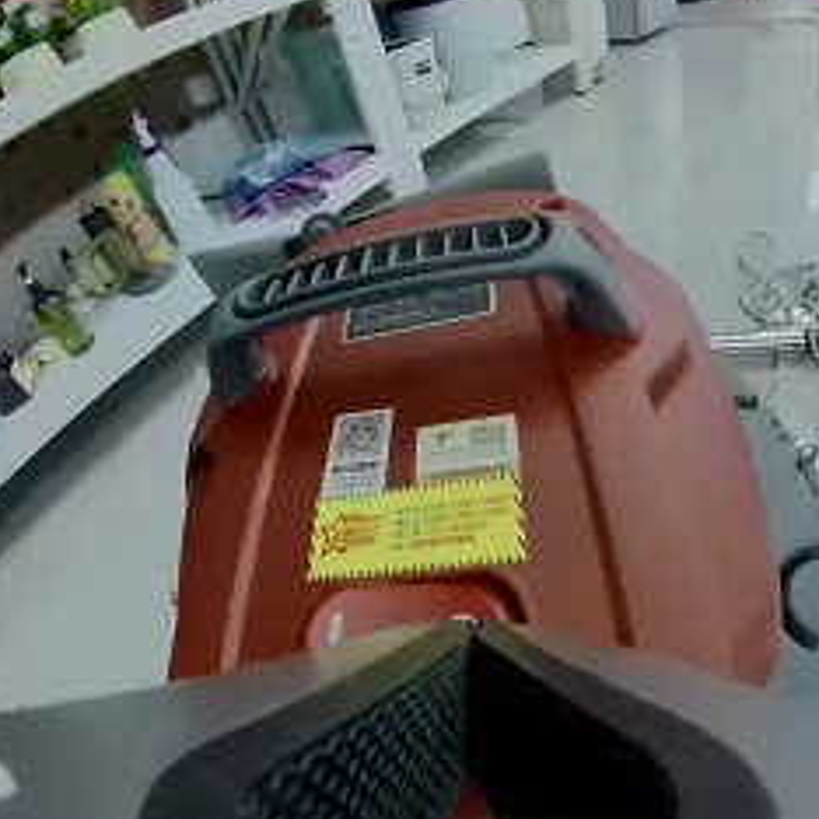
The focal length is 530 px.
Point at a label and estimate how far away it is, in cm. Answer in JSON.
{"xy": [460, 523], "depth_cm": 13.2}
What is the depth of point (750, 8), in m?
2.596
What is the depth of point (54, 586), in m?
0.680
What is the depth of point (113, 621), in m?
0.619
